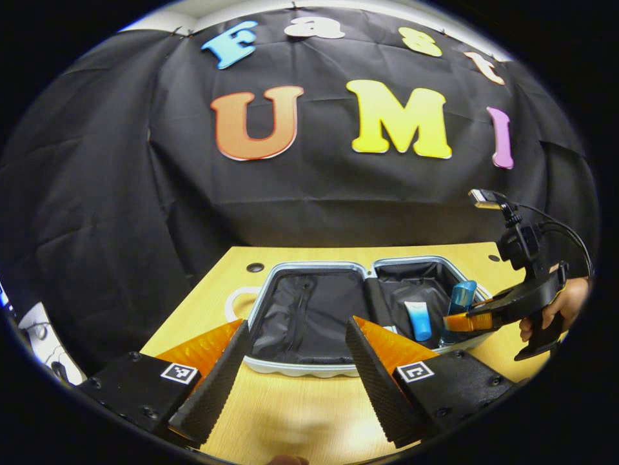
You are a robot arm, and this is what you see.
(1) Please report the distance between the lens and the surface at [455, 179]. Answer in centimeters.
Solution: The surface at [455, 179] sits 55.4 centimeters from the camera.
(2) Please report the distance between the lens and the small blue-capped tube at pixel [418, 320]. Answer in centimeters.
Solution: From the lens, the small blue-capped tube at pixel [418, 320] is about 31.8 centimeters away.
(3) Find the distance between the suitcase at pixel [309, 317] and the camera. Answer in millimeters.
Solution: The camera is separated from the suitcase at pixel [309, 317] by 331 millimeters.
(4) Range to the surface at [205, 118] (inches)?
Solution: The distance between the lens and the surface at [205, 118] is 20.7 inches.
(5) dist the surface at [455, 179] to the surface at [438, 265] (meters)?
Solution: The estimated distance from the surface at [438, 265] to the surface at [455, 179] is 0.362 meters.
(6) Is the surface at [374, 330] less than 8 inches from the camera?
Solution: yes
